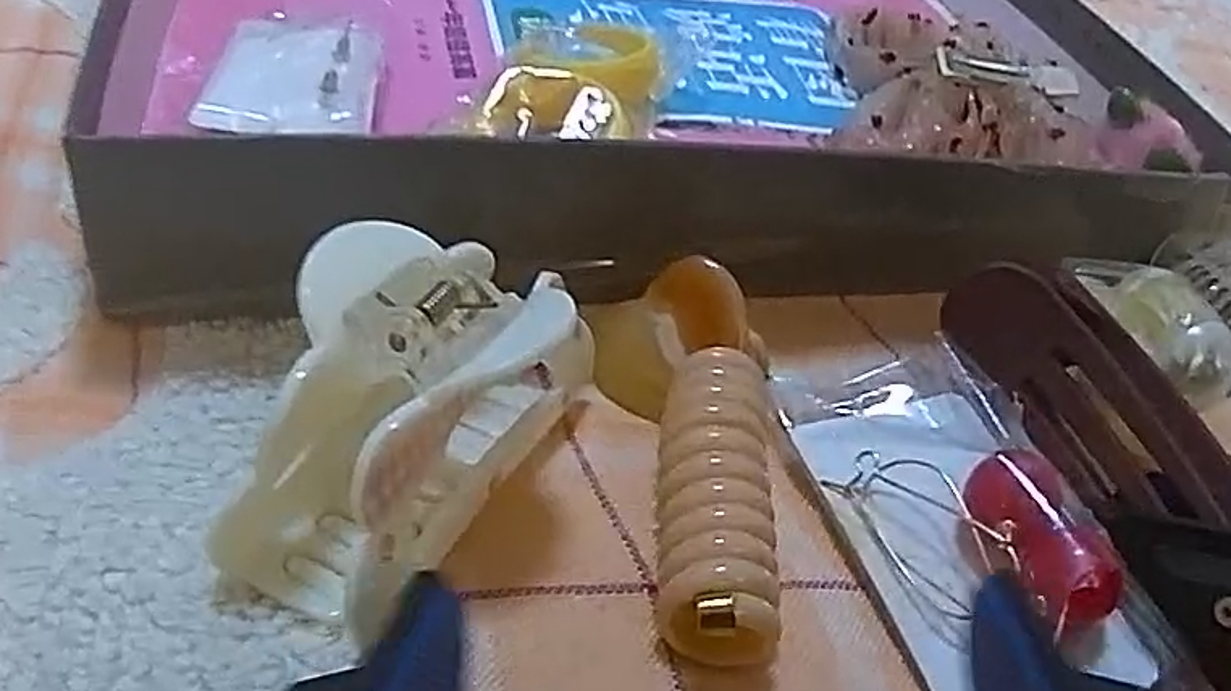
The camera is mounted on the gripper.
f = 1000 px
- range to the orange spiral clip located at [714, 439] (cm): 15.3
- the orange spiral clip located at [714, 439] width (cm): 1.7
